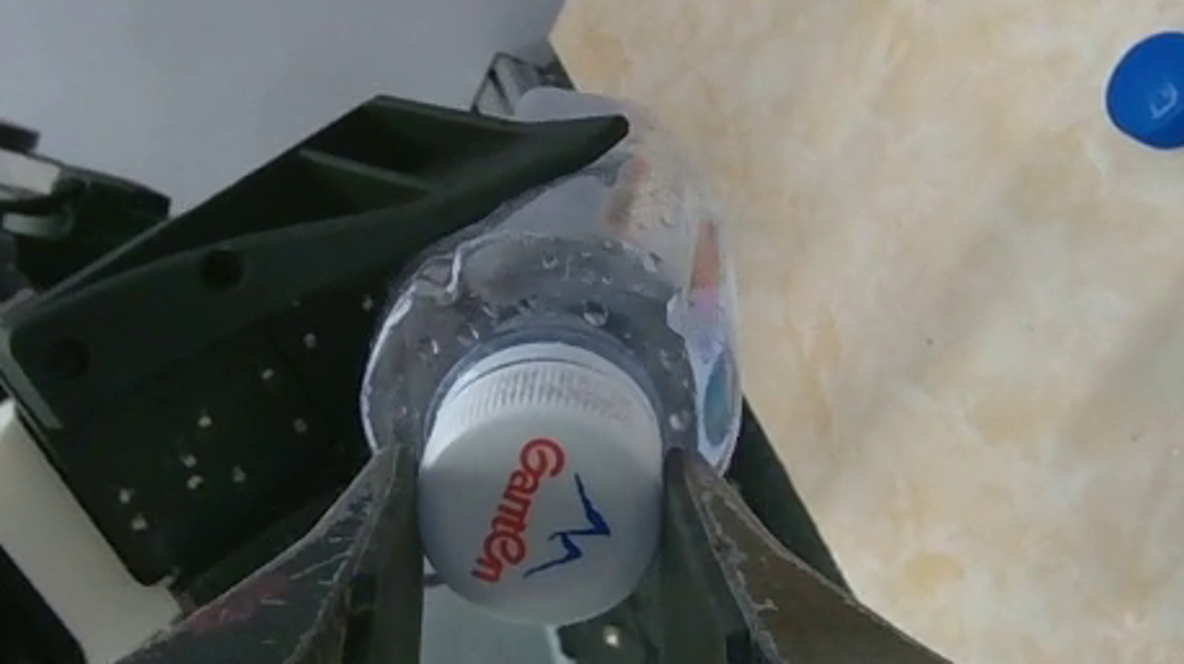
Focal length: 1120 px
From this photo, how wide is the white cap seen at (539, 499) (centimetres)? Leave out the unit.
2.9

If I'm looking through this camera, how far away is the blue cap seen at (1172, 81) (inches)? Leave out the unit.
11.6

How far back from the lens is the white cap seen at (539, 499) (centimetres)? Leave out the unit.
13.5

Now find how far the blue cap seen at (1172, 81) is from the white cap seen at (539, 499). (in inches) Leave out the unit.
9.6

